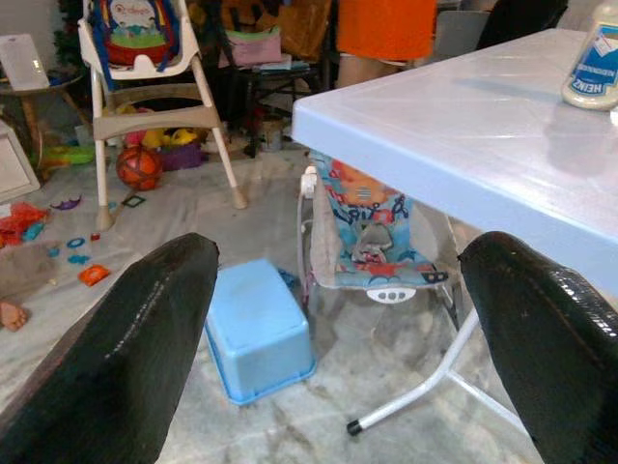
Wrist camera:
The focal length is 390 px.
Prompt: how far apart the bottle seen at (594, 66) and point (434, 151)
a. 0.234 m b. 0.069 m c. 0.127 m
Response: a. 0.234 m

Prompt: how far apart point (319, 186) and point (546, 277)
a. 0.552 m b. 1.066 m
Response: b. 1.066 m

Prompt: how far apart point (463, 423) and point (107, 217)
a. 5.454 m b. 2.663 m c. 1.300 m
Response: c. 1.300 m

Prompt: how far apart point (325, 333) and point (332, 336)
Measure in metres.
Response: 0.022 m

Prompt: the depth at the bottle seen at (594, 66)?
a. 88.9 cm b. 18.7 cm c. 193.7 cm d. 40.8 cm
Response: d. 40.8 cm

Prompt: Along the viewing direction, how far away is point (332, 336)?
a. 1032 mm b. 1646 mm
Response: a. 1032 mm

